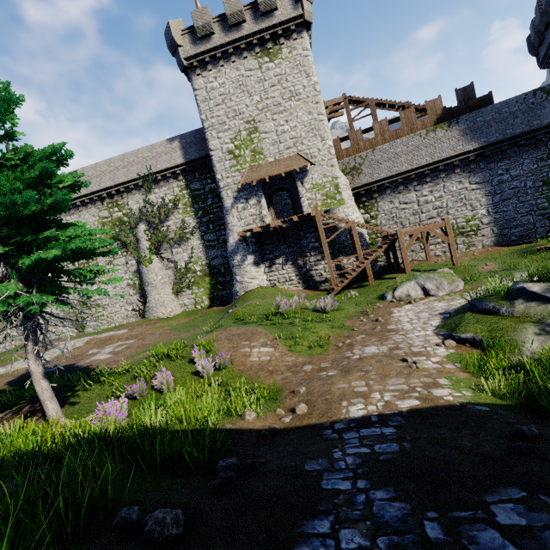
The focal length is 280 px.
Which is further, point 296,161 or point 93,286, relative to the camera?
point 93,286

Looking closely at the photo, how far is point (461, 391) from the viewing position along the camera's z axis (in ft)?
18.2

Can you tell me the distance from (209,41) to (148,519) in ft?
92.6

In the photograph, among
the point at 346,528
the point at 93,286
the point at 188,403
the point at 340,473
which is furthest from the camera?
the point at 93,286

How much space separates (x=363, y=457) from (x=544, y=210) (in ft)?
82.9

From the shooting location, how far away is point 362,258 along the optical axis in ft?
66.6

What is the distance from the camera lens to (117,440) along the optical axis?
5.09 meters

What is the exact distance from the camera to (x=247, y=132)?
73.2 feet

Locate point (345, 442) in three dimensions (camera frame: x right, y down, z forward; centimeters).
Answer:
(109, 260, 427)

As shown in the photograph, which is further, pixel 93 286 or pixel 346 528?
pixel 93 286

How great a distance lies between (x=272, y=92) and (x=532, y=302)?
22000mm

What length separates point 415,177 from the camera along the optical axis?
22.0 metres

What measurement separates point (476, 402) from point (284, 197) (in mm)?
27631

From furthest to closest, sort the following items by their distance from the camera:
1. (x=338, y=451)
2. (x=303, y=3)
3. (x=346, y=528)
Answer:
(x=303, y=3) > (x=338, y=451) > (x=346, y=528)

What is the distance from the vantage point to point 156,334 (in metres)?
21.0

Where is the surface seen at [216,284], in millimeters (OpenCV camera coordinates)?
(-5770, 884, 26953)

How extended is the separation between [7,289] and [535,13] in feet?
117

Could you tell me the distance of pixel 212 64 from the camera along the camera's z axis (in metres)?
22.1

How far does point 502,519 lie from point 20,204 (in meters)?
9.79

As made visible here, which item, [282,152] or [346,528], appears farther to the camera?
[282,152]

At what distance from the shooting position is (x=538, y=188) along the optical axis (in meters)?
19.7

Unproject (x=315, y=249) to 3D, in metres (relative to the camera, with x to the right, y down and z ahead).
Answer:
(3.32, -2.06, 22.38)

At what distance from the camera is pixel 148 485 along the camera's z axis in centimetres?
319
